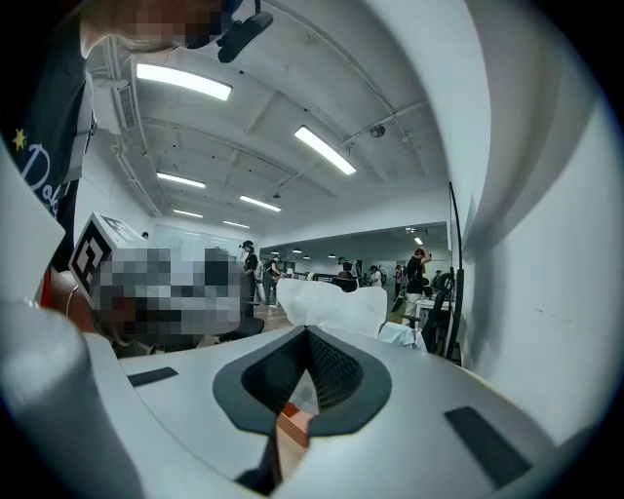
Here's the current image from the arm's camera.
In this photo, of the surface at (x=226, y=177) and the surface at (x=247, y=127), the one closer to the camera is the surface at (x=247, y=127).
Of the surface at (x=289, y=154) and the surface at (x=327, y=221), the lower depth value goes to the surface at (x=289, y=154).
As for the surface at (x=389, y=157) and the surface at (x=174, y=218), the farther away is the surface at (x=174, y=218).
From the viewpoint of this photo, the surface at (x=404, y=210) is 8.7 ft away.
